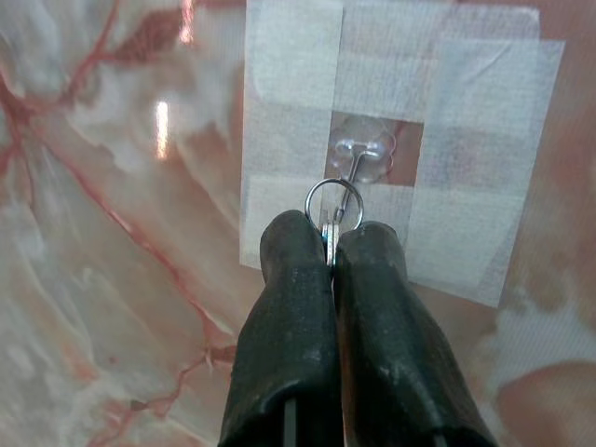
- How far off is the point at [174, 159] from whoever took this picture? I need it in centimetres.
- 14.7cm
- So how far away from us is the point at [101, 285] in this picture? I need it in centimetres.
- 18.7cm
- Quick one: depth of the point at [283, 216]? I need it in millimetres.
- 109mm
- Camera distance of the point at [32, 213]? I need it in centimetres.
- 18.7cm
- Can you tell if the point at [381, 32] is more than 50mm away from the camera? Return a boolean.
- True
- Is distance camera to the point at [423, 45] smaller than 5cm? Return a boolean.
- False
